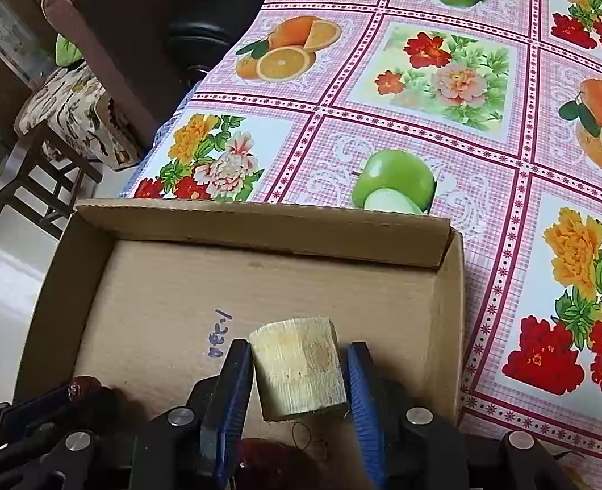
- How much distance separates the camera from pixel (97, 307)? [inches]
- 7.4 in.
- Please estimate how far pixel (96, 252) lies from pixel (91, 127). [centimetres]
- 145.8 cm.
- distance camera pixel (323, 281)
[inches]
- 6.3 in.
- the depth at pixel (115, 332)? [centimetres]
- 17.5 cm.
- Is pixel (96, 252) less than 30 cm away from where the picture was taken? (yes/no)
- Yes.
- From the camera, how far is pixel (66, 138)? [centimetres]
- 148.5 cm.
